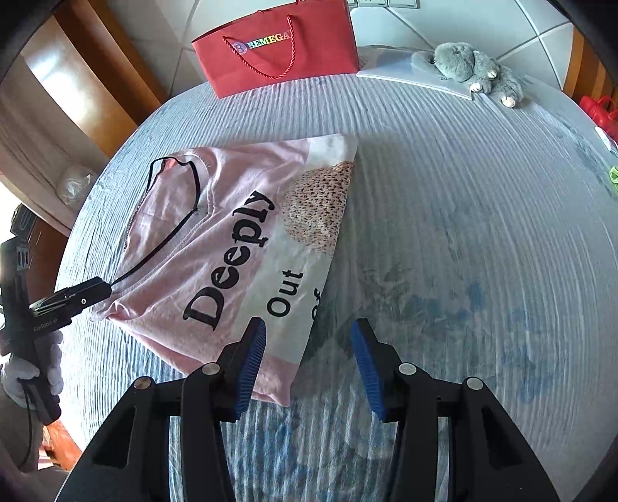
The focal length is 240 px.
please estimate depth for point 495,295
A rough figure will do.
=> 13 cm.
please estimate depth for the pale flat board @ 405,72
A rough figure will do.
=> 26 cm.
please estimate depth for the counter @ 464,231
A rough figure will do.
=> 16 cm.
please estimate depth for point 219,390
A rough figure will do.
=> 7 cm.
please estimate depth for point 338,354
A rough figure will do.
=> 15 cm.
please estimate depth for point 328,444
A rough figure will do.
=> 12 cm.
